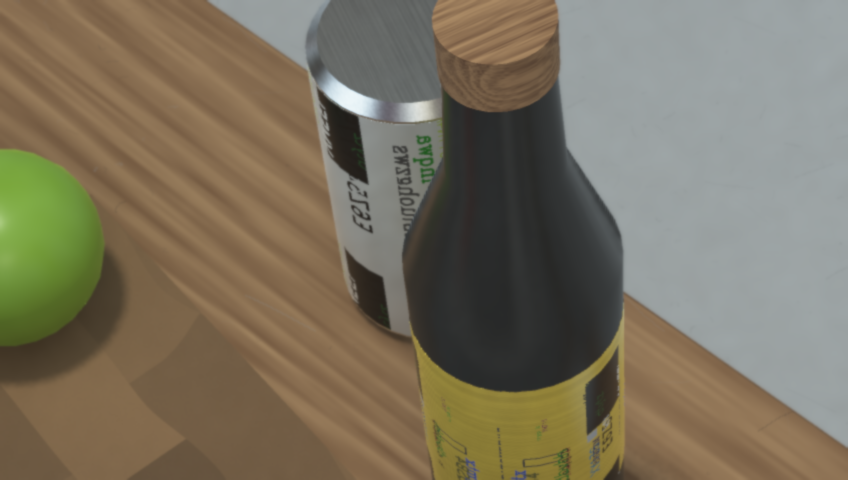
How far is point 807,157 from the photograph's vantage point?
168.3 centimetres

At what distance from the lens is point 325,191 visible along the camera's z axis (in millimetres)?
784

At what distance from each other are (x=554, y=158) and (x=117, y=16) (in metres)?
0.345

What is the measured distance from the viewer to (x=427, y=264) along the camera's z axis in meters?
0.571

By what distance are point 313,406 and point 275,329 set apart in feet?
0.115

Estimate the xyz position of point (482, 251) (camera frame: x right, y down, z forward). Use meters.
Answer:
(0.015, 0.003, 0.556)

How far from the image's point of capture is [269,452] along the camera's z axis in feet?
2.351

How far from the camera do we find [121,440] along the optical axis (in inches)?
28.49

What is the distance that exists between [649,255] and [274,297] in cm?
90.8

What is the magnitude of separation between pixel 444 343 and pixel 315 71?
11.7 centimetres

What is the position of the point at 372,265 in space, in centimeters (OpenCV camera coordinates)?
(-1.7, 0.8, 71.2)

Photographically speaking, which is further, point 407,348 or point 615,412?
point 407,348

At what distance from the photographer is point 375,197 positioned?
0.679 m

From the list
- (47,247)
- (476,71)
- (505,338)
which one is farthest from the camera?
(47,247)

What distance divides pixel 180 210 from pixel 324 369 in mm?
90

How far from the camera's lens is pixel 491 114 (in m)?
0.521

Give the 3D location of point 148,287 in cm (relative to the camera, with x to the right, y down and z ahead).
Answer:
(-9.7, 1.7, 76.2)

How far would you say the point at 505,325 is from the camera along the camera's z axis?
0.567 metres

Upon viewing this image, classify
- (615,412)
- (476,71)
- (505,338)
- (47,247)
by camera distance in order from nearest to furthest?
1. (476,71)
2. (505,338)
3. (615,412)
4. (47,247)

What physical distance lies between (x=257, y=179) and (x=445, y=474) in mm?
184

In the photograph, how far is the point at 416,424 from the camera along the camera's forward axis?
721mm

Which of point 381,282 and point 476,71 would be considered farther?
point 381,282
